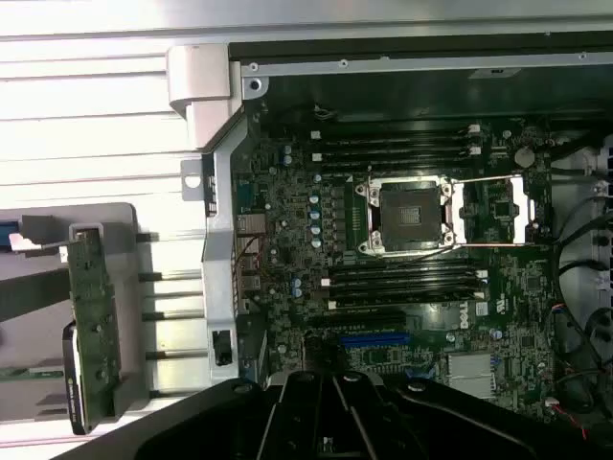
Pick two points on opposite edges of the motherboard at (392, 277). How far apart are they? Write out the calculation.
Physical span ≈ 24.4 cm
Endpoints: (392, 374), (394, 121)
Span in pixels = √((394 − 392)² + (374 − 121)²) = 253 px
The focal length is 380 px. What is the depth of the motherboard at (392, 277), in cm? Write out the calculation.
Distance from the camera = focal length × physical span ÷ span in pixels = 380 × 24.4 ÷ 253 = 36.6 cm
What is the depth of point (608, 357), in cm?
35.0
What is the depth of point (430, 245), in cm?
36.2
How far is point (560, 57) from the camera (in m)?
0.212
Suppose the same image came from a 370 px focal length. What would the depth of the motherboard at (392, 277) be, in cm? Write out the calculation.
Distance from the camera = focal length × physical span ÷ span in pixels = 370 × 24.4 ÷ 253 = 35.7 cm
